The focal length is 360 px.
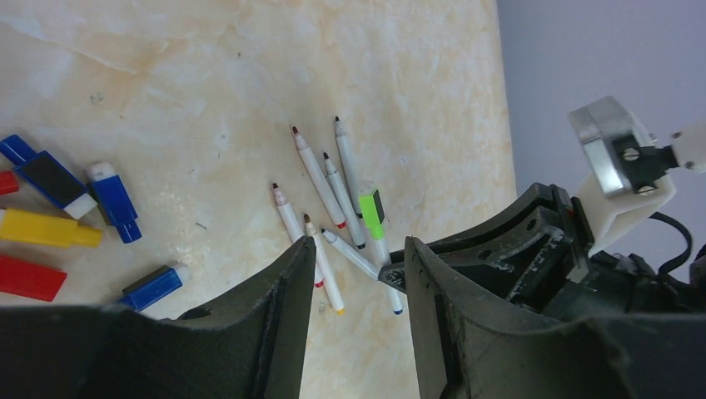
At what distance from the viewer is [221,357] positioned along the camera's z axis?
0.160ft

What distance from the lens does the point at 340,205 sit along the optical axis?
0.951 ft

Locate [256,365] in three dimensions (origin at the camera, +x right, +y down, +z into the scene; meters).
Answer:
(-0.018, 0.030, 0.064)

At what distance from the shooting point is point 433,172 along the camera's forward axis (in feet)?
1.34

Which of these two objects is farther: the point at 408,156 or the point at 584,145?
the point at 408,156

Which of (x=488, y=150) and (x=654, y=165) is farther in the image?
(x=488, y=150)

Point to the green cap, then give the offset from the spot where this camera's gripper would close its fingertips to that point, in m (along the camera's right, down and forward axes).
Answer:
[371, 212], offset (0.008, -0.011, 0.092)

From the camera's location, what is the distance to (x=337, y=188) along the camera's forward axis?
0.935ft

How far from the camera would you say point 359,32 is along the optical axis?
0.31 m

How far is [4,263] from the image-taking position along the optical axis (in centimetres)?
14.2

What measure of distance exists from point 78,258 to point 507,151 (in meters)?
0.56

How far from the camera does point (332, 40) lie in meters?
0.29

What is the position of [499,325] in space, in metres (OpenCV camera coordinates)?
(0.025, 0.022, 0.063)

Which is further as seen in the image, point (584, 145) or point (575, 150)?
point (575, 150)

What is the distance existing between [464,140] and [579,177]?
0.26 meters

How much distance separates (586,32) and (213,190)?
0.59 meters

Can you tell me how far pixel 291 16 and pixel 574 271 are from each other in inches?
9.64

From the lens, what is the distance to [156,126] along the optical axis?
194 millimetres
